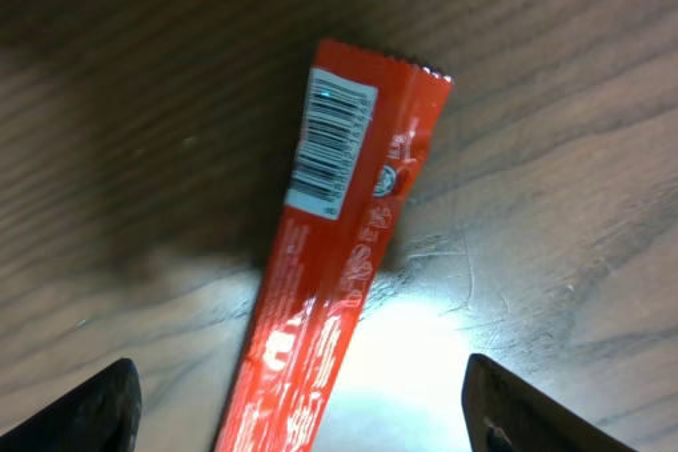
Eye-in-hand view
Tell me which way, left or right, the TCP should go for the red packet near (376,95).
right
After a 2 inches push forward along its pointing axis, is the end effector still shy of the red packet near (376,95)? Write 1 for yes and 0 for no.
0
In the camera on the hand, the red packet near (376,95) is how much up or down from the gripper center line?
2.3 inches up
